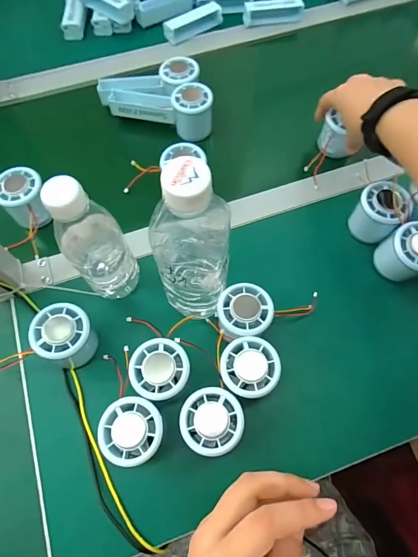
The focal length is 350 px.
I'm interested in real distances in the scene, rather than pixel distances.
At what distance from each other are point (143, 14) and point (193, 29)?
9.0 centimetres

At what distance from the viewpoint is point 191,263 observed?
298 millimetres

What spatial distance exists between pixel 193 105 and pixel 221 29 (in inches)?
10.11

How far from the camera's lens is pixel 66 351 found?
0.344m

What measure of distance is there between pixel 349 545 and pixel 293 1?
85.3 cm

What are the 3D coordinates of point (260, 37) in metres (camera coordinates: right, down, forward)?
(0.094, -0.442, 0.645)

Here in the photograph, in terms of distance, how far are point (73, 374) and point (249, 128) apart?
119.6 centimetres

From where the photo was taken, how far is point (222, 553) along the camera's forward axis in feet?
0.677

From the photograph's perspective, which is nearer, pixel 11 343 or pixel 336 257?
pixel 11 343

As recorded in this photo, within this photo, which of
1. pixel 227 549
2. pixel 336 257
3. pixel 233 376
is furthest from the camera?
pixel 336 257

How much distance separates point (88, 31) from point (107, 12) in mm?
47

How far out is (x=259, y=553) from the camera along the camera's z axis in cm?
20.4

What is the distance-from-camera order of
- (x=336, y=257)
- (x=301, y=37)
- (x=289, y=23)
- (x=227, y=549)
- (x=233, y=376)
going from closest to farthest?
(x=227, y=549) → (x=233, y=376) → (x=336, y=257) → (x=289, y=23) → (x=301, y=37)

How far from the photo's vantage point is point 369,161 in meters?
0.475

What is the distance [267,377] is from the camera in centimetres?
33.3

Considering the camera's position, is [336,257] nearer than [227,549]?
No

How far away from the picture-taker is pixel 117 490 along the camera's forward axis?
0.342 meters

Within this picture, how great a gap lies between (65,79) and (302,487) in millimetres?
683

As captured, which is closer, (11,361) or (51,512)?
(51,512)

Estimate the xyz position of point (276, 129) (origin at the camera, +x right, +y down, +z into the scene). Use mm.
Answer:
(250, -548, 1296)

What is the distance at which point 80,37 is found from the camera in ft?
1.997

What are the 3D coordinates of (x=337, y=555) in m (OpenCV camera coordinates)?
(0.166, 0.358, 0.455)

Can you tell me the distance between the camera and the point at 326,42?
43.68 inches
